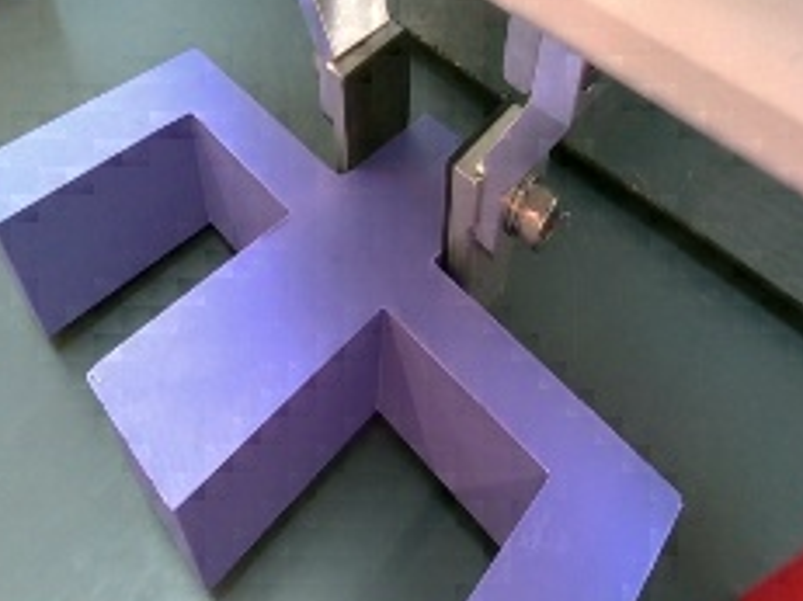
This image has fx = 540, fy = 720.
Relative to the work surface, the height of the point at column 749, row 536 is 0.0 centimeters.
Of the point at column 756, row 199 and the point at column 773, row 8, the point at column 756, row 199 is lower.
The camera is 12.2 centimeters above the work surface.
